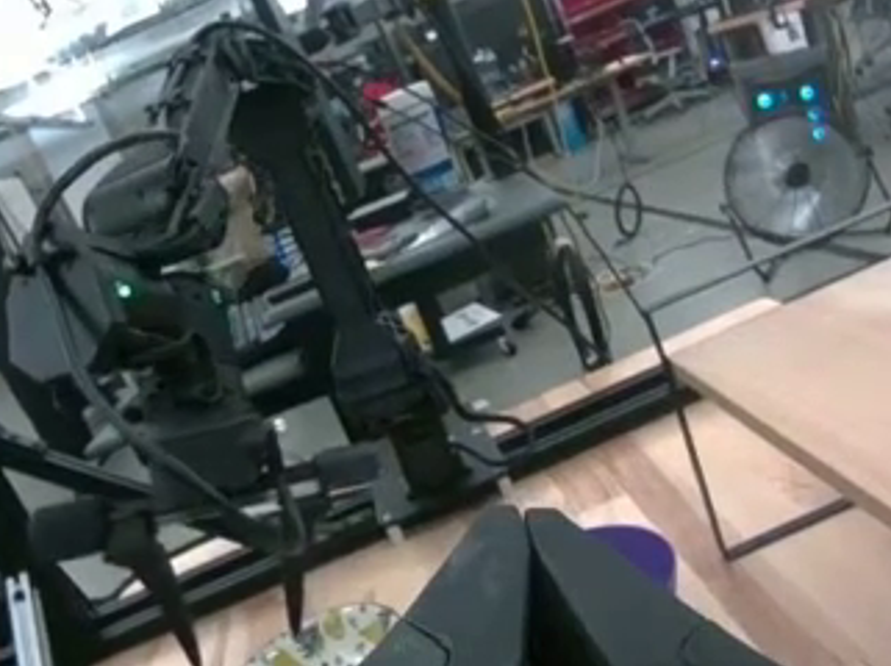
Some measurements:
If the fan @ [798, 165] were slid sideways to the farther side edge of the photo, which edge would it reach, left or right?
Left
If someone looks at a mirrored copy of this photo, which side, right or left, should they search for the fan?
Left
